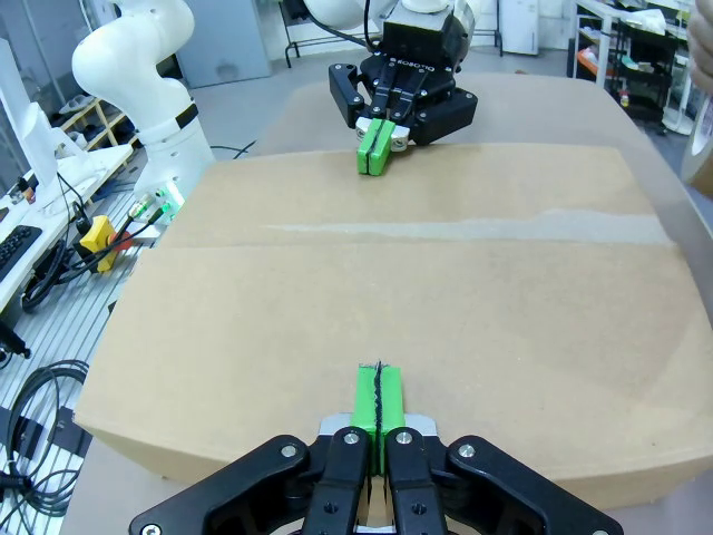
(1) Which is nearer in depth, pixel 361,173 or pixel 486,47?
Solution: I'd say pixel 361,173.
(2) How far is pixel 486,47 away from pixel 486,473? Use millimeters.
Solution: Roughly 4061 mm.
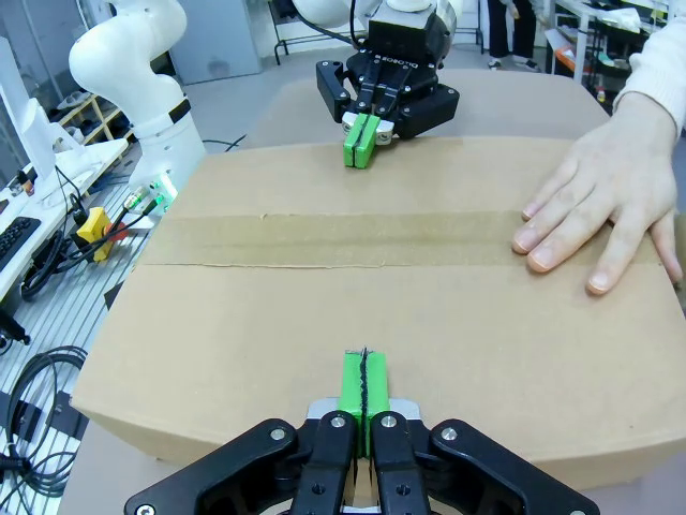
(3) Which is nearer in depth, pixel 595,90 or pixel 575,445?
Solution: I'd say pixel 575,445.
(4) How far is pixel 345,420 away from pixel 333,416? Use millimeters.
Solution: Roughly 4 mm.
